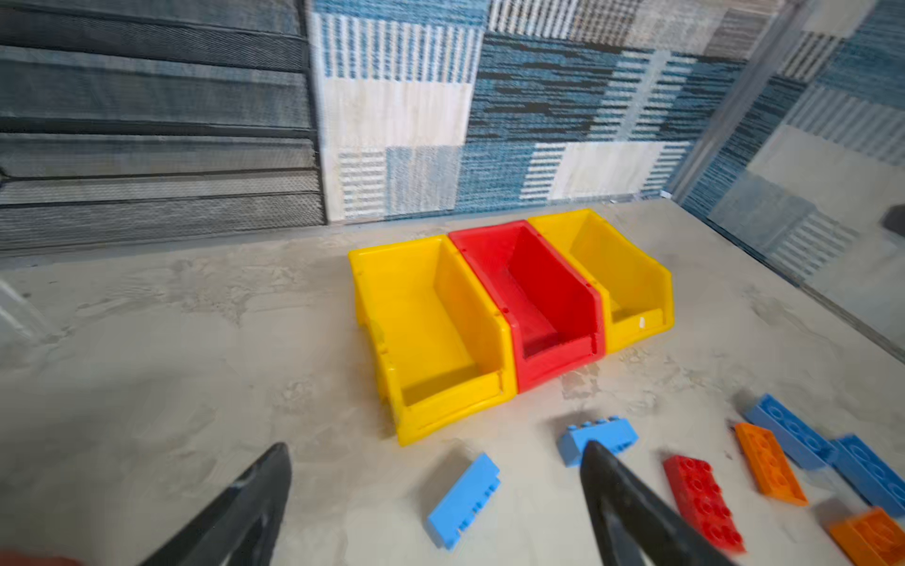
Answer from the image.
**Question:** Turned a quarter turn counterclockwise, would the blue brick at column 457, row 510 sit above the orange brick at column 768, row 462 in the picture?
(A) yes
(B) no
**Answer:** (B) no

**Question:** Would swinging the camera left bring the orange brick at column 768, row 462 closer to the middle of the image?
(A) no
(B) yes
**Answer:** (A) no

